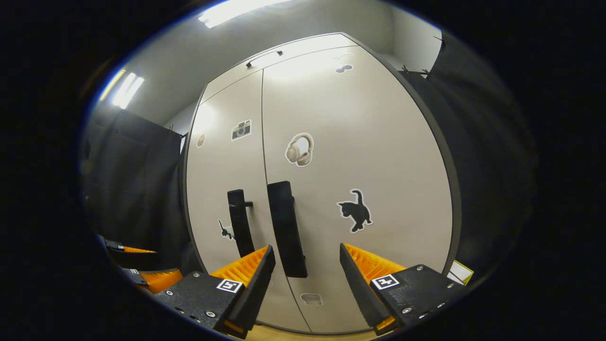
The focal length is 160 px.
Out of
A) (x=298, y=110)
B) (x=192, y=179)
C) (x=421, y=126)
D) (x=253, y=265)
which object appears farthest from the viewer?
(x=192, y=179)

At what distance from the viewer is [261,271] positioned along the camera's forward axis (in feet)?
0.319

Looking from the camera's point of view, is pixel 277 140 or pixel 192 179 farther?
pixel 192 179

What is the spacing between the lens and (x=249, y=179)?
23.3 centimetres

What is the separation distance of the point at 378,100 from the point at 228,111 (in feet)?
1.006

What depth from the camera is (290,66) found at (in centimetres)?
26.7

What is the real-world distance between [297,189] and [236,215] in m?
0.095

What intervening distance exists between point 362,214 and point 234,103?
36.0cm

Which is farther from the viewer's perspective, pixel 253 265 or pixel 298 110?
pixel 298 110

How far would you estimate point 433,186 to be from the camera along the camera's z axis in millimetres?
140

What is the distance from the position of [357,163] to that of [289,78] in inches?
9.63

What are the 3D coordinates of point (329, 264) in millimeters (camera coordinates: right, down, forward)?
(35, 141, 172)

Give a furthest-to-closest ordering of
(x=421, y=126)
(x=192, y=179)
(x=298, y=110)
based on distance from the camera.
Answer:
(x=192, y=179) > (x=298, y=110) > (x=421, y=126)

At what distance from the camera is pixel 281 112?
0.240 metres

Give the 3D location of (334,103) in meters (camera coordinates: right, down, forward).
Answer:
(0.047, -0.127, 0.211)

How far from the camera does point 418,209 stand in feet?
0.473

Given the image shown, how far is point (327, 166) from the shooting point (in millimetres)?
197

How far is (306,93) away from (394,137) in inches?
6.69

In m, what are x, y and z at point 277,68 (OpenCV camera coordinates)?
(-0.064, -0.288, 0.278)

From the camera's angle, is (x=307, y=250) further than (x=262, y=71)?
No

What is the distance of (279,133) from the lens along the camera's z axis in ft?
0.760

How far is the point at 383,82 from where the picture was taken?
18.6 cm

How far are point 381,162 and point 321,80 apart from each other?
0.656 feet
